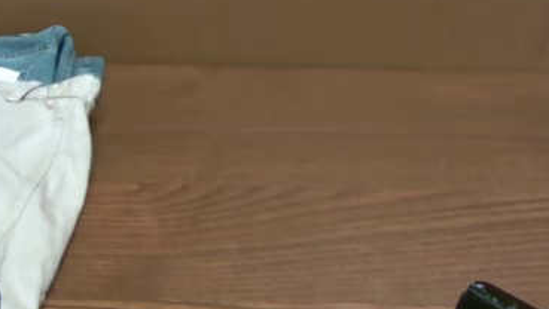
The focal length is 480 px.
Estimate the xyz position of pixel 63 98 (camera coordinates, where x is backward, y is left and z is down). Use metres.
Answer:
(-0.431, 0.197, -0.052)

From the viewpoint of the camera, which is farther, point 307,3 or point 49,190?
point 307,3

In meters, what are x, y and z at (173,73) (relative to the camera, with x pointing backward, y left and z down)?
(-0.604, 0.130, -0.104)

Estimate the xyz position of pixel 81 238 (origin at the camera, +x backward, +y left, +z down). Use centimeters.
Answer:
(-34.6, 14.2, 6.2)

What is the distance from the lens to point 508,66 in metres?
0.639

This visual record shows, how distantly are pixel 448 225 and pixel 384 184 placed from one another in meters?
0.062

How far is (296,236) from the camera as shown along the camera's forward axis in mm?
363

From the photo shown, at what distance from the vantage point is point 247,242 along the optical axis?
355 mm

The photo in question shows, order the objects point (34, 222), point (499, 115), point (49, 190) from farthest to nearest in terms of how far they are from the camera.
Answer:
point (499, 115) → point (49, 190) → point (34, 222)

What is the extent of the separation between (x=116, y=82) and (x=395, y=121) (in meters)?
0.328

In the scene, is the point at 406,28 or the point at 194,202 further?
the point at 406,28

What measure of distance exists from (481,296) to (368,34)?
553 millimetres

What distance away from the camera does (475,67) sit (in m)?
0.639

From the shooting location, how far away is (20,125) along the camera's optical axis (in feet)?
1.326

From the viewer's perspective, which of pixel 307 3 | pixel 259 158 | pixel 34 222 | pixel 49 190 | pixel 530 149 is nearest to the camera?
pixel 34 222

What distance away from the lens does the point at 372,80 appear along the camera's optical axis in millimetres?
605

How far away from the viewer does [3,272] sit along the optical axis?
0.289m

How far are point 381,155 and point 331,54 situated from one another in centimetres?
20.8

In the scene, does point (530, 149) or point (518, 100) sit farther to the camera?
point (518, 100)

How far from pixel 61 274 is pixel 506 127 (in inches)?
17.68

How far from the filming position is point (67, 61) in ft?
1.735

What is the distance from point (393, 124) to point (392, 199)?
13.2 cm

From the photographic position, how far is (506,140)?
499 mm
